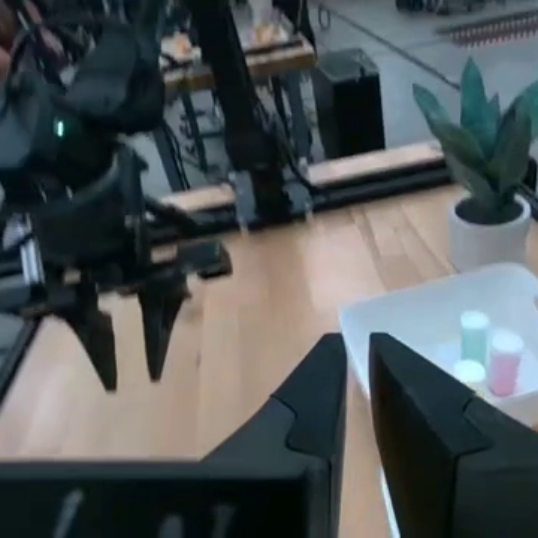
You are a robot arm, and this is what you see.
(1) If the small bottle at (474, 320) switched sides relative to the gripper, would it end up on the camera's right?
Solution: no
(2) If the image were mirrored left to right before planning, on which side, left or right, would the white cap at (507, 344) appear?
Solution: left
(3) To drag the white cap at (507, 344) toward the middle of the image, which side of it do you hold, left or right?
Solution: left
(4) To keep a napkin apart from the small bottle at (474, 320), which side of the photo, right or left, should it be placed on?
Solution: left
